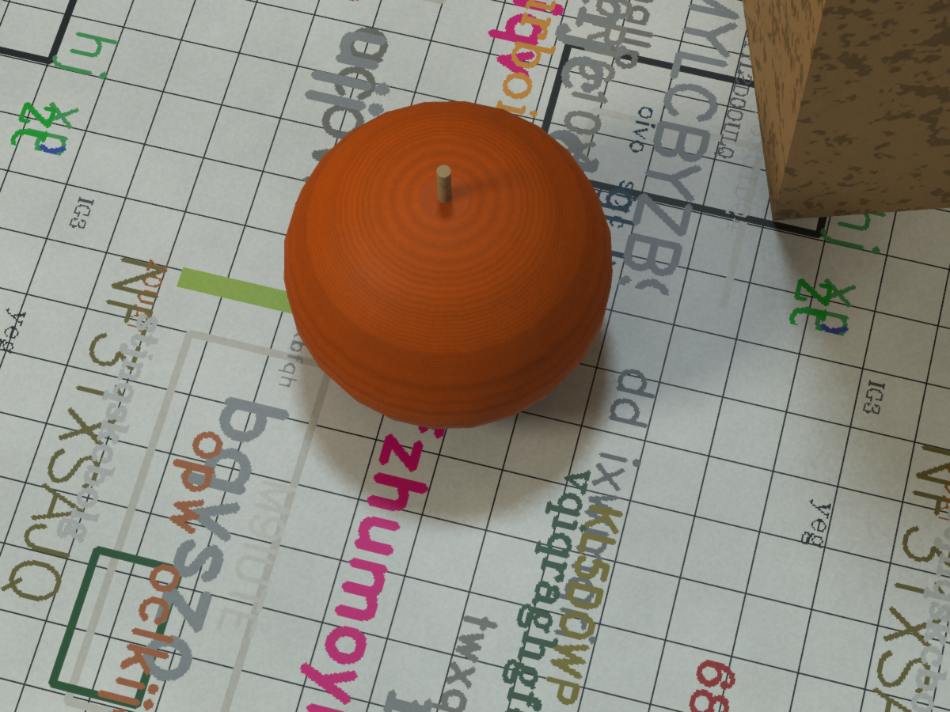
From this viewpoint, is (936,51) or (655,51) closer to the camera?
(936,51)

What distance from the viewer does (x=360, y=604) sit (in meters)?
0.452

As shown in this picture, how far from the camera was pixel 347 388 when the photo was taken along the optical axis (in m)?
0.440

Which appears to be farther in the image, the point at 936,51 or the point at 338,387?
the point at 338,387

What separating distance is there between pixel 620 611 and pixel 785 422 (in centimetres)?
5.1

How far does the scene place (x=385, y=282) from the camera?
42.0 cm

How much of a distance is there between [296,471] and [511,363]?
0.059 m

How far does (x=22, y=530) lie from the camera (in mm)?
459

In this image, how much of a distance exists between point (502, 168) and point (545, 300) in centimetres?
2.5

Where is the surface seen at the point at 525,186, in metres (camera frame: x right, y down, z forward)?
(0.009, -0.031, 0.425)

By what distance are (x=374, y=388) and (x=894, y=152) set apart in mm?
113

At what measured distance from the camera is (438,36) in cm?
50.0

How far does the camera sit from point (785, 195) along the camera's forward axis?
47.3cm

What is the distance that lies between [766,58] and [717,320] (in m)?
0.054

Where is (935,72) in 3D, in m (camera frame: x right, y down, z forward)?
(0.084, -0.052, 0.430)

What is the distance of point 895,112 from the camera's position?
1.454 feet

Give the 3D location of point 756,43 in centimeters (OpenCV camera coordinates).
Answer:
(5.8, -6.4, 48.7)

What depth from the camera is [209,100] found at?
49.5 cm

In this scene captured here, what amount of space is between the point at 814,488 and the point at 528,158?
89mm

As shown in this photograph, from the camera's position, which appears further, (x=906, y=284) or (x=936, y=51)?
(x=906, y=284)

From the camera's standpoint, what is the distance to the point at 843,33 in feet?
1.360
